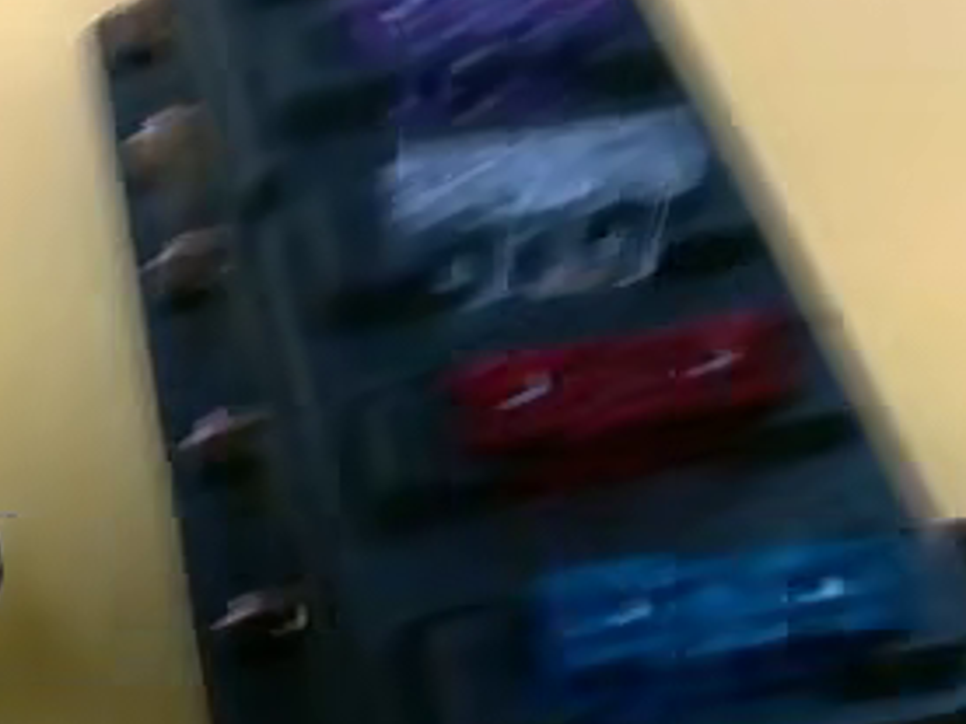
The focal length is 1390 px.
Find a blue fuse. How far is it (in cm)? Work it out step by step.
Pixel: (645, 638)
Edge pixels: (537, 653), (915, 605)
Size in the image = sqrt((915 - 537)^2 + (653 - 605)^2) = 381 px
Real size ≈ 2.2 cm
Depth = focal length * real size / size in the image = 1390 * 2.2 / 381 = 8.0 cm
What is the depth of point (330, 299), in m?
0.096
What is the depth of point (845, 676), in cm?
8.0
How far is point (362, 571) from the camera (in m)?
0.084
